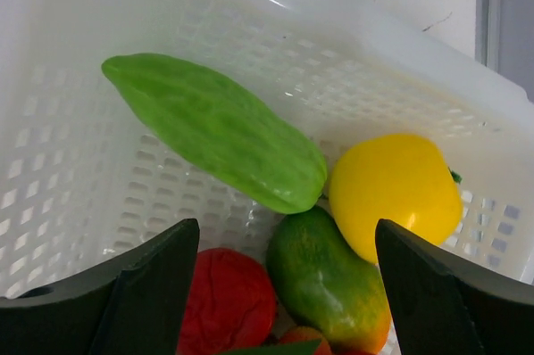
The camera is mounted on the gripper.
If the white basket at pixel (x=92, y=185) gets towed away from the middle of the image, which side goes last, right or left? right
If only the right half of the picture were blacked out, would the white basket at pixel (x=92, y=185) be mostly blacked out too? no
